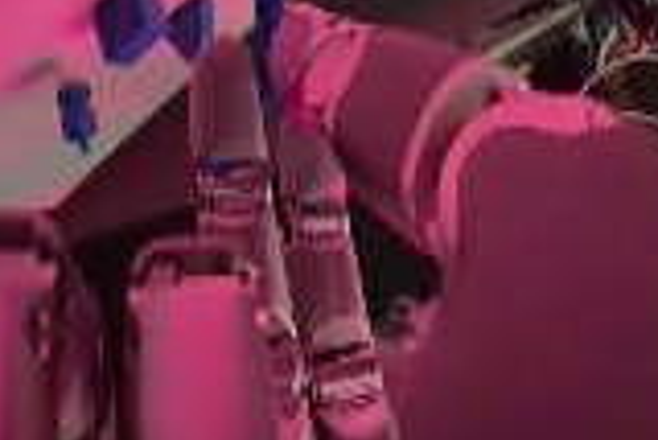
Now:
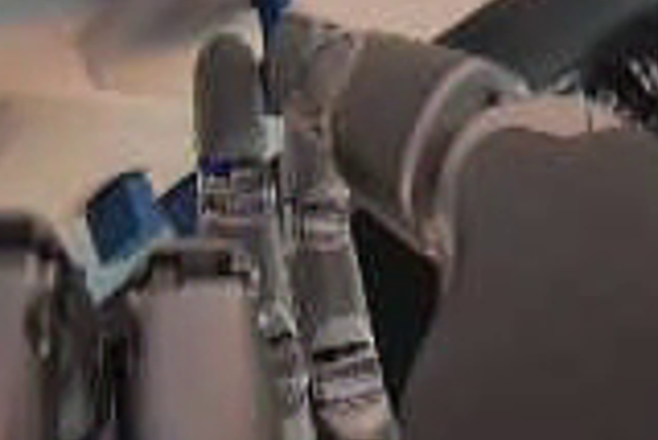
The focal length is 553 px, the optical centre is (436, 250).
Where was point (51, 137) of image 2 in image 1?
out of view
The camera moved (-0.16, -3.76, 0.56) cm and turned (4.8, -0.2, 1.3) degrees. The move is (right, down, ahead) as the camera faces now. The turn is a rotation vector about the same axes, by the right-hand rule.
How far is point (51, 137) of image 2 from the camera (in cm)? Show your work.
Match in image 1: out of view, so can't triangulate
Depth ≈ 12.0 cm
